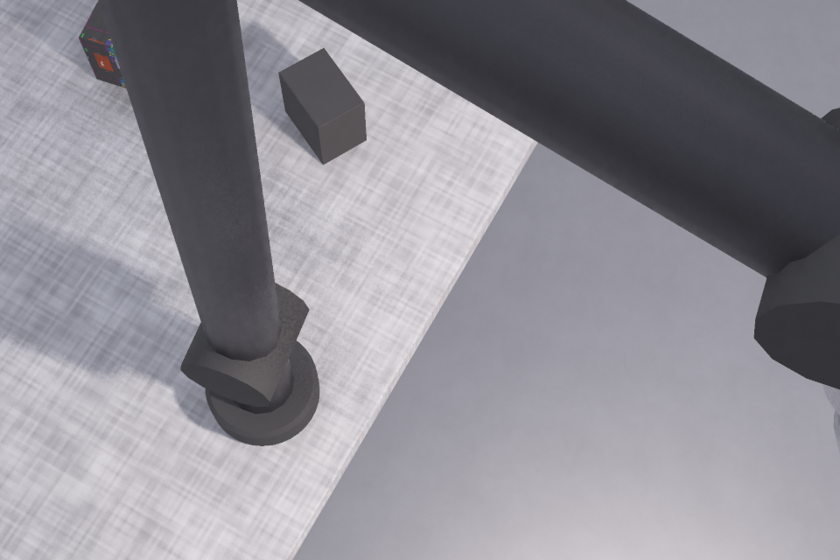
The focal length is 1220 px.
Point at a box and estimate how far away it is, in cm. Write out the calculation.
Location: (323, 106)
Endpoints: (294, 63), (353, 147)
Span in pixels = sqrt((353 - 294)**2 + (147 - 63)**2) = 103 px
Actual span ~ 10.0 cm
Depth = focal length * actual span / span in pixels = 1220 * 10.0 / 103 = 118.4 cm
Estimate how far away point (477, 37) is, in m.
0.406
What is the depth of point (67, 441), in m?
1.089
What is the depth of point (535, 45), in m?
0.405
